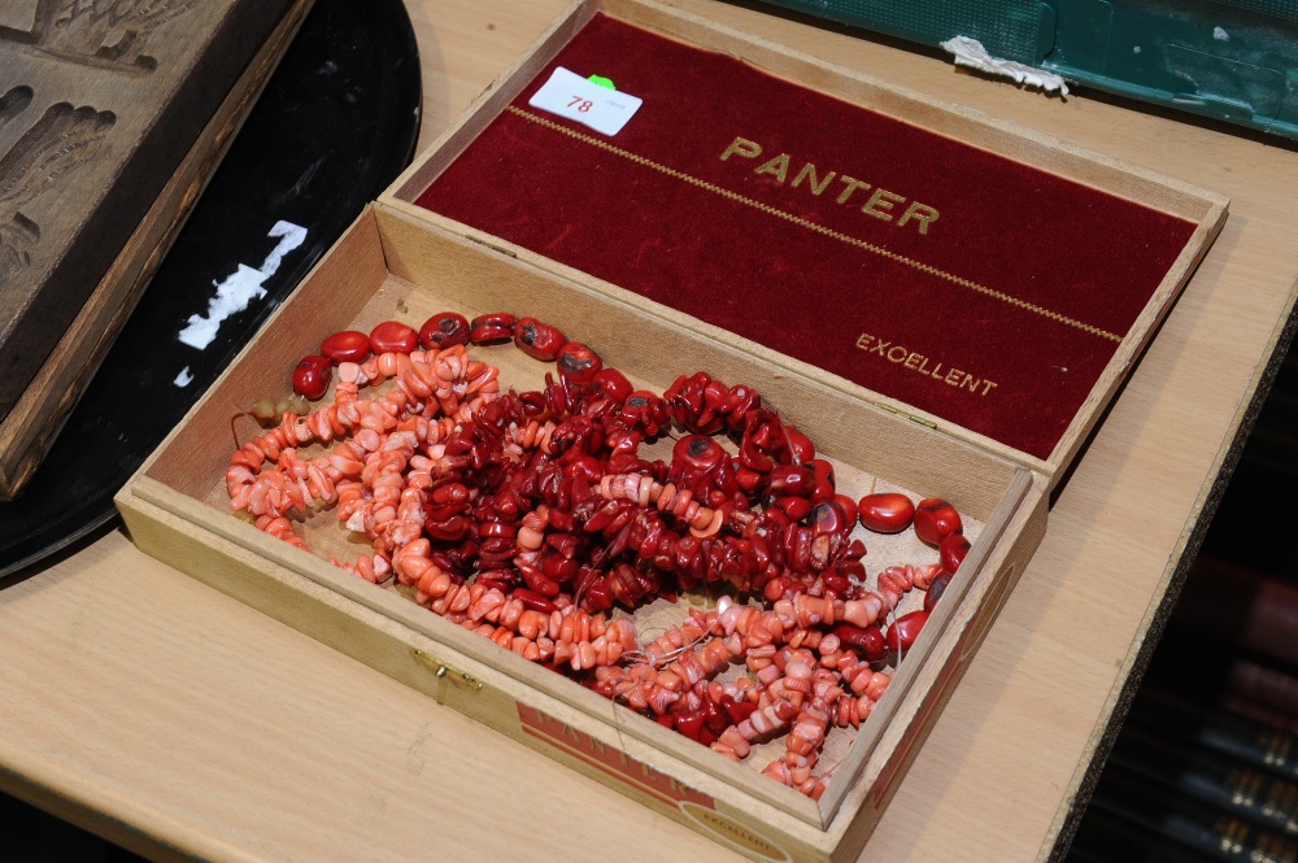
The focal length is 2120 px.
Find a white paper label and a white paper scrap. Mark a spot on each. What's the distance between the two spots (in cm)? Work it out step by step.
White paper label: at (586, 101), depth ≈ 64.6 cm
White paper scrap: at (240, 288), depth ≈ 60.7 cm
Difference in the image plane ≈ 11.4 cm
Depth difference = 64.6 - 60.7 = 3.9 cm
Straight-line distance = sqrt(difference in the image plane^2 + depth difference^2) = sqrt(11.4^2 + 3.9^2) = 12.0 cm
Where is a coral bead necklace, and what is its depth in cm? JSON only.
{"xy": [605, 530], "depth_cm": 55.5}
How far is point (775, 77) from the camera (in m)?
0.652
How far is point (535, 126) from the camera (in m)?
0.641
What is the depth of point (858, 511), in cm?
57.0
